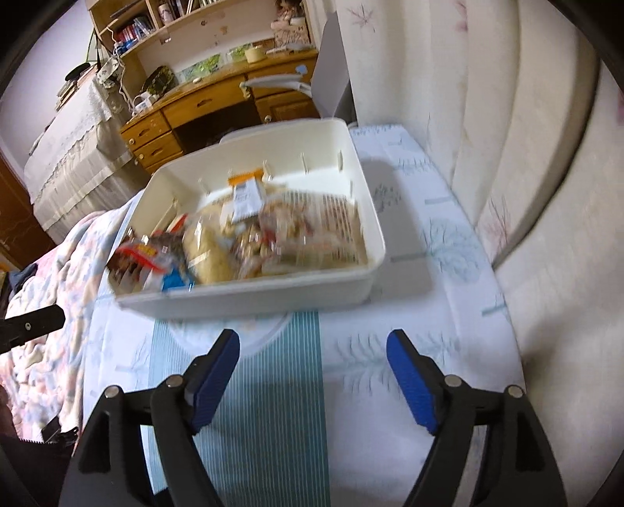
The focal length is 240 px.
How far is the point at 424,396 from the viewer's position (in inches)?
2.76

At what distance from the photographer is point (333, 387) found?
206mm

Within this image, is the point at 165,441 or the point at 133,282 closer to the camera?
the point at 165,441

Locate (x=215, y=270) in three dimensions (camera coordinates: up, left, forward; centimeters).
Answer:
(-0.2, 8.9, 20.5)

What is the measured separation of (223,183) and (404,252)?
0.302 metres

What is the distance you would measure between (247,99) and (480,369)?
1.261 meters

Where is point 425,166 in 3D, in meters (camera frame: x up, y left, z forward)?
(0.166, -0.183, 0.332)

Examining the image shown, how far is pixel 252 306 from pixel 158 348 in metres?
0.166

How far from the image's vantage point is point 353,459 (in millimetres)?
167

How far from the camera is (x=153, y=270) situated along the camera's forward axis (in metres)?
0.189

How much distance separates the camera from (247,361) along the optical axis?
0.758 ft

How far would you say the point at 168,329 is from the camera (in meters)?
0.263

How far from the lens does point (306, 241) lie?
0.723 feet

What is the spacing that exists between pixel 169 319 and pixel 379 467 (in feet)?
0.983

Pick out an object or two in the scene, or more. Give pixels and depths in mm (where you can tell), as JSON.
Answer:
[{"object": "cream curtain", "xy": [507, 137]}, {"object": "orange-topped packet", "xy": [245, 191], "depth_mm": 262}]

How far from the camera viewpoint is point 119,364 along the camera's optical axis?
24.7 cm

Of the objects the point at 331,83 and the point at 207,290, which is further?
the point at 331,83

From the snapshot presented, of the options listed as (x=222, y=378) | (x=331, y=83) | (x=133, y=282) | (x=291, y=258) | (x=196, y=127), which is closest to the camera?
(x=222, y=378)
